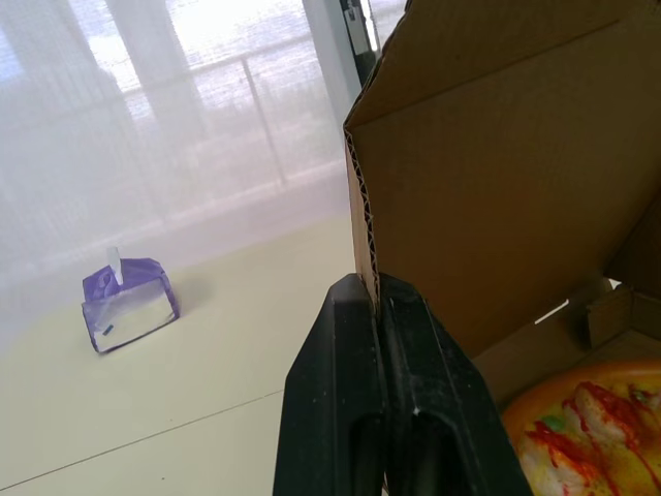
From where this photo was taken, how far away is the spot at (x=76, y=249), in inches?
Depth: 28.1 inches.

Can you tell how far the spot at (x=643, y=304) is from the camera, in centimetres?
26.0 centimetres, roughly.

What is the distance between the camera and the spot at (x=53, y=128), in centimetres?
It's roughly 64.3 centimetres from the lens.

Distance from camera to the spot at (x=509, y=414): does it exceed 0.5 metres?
nope

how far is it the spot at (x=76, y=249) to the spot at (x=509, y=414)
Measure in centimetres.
About 73.4 centimetres.

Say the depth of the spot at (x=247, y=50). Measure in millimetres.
Close to 670 millimetres.

